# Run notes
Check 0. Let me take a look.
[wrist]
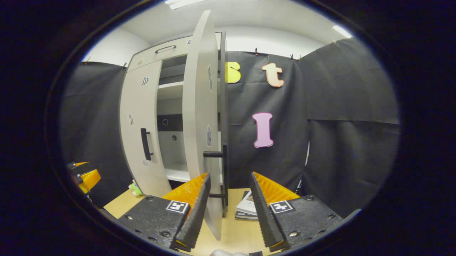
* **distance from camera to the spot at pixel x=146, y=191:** 44.9 cm
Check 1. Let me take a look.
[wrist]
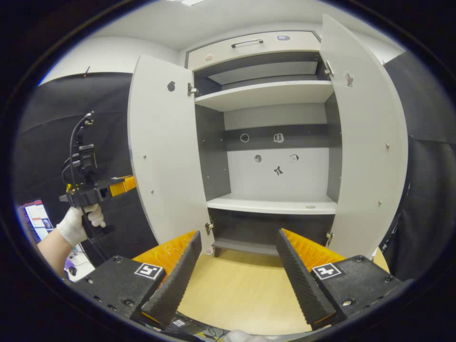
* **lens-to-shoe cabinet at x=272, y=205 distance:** 56.0 cm
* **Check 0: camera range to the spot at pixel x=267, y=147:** 92.5 cm
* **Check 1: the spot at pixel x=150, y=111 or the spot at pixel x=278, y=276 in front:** the spot at pixel x=150, y=111
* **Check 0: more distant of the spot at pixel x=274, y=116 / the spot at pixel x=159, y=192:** the spot at pixel x=274, y=116
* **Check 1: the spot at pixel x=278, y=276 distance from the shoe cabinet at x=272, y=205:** 40.4 cm
